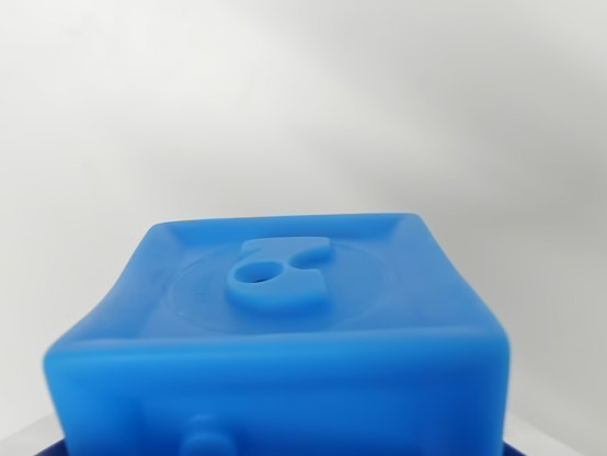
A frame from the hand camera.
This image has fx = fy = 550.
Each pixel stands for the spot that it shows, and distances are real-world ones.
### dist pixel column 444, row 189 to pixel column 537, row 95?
5.4 centimetres

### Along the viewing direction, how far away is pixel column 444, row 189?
25.0 centimetres

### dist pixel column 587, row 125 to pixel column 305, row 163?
12.3 centimetres

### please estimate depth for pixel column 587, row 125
24.3 centimetres

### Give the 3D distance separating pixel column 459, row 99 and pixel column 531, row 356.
13.1 centimetres

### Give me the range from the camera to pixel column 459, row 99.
23.9 centimetres

